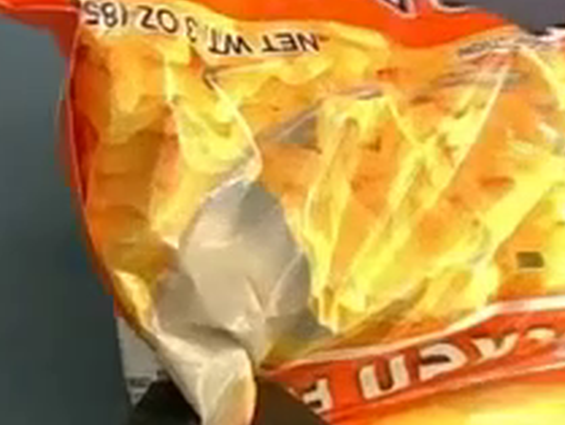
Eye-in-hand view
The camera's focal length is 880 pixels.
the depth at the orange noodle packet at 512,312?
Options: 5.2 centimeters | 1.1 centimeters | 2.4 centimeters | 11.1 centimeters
11.1 centimeters

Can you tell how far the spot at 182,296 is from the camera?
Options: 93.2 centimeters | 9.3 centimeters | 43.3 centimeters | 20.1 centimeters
9.3 centimeters

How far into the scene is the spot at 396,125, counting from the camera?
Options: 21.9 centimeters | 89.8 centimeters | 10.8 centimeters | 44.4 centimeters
10.8 centimeters

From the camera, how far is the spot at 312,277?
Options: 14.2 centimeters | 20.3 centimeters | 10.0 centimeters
10.0 centimeters

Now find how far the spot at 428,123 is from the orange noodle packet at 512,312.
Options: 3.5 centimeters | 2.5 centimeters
2.5 centimeters

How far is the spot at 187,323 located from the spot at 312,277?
1.5 centimeters.

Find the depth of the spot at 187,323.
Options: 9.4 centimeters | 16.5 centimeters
9.4 centimeters

